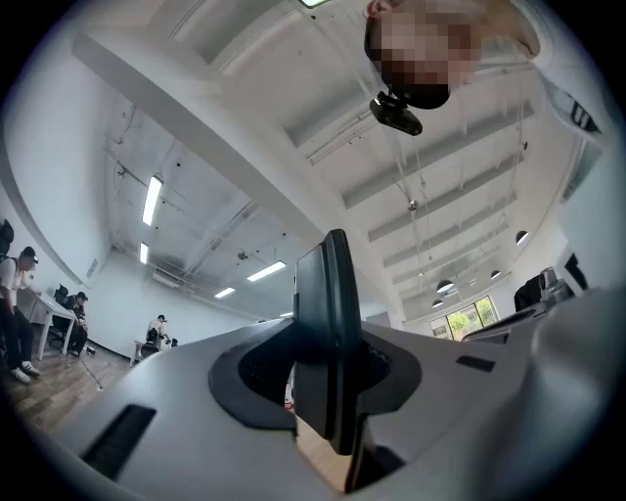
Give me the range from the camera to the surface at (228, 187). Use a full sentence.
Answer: Relative to the camera, the surface at (228, 187) sits at a depth of 234.2cm.
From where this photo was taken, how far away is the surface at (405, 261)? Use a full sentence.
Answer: The camera is separated from the surface at (405, 261) by 461.3cm.
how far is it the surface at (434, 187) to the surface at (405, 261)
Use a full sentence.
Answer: The estimated distance from the surface at (405, 261) to the surface at (434, 187) is 271.6cm.
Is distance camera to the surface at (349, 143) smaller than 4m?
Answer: yes
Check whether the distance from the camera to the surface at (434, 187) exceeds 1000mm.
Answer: yes
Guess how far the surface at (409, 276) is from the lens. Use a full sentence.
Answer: The camera sees the surface at (409, 276) at a depth of 514.8cm.
